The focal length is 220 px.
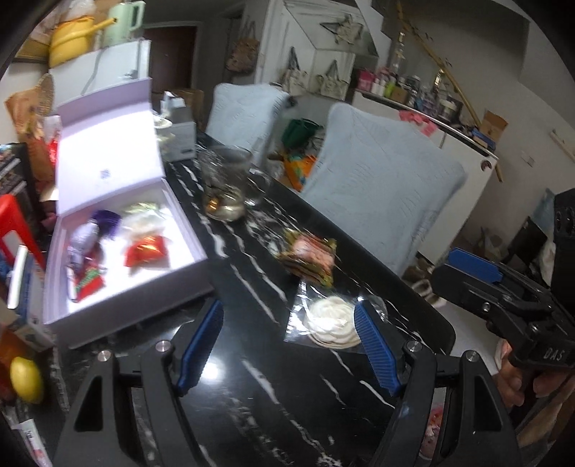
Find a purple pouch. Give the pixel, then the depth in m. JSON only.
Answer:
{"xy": [106, 219], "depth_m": 0.278}

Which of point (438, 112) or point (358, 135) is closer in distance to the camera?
point (358, 135)

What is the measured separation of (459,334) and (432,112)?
1608 mm

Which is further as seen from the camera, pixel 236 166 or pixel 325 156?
pixel 325 156

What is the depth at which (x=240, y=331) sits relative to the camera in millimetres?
231

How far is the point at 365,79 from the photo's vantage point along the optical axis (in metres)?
1.296

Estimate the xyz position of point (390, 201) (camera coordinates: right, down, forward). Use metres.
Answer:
(0.280, -0.110, 0.538)

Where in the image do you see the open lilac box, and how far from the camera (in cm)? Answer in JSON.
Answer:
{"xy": [179, 284], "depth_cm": 22.2}

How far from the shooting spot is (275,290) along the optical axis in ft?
0.921

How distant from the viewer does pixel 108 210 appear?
0.292 m

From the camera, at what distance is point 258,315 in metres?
0.249

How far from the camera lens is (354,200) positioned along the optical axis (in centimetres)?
59.9

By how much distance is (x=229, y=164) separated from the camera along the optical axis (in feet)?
0.958

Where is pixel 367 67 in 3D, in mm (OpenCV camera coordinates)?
(948, -2037, 1832)

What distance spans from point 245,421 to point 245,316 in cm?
12.3

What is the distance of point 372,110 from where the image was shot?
136.2 centimetres

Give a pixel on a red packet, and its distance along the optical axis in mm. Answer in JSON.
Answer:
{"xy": [145, 252], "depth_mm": 252}

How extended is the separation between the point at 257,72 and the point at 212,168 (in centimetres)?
189.1

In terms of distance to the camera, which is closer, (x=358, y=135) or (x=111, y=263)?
(x=111, y=263)

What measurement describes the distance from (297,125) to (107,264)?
81.13 inches
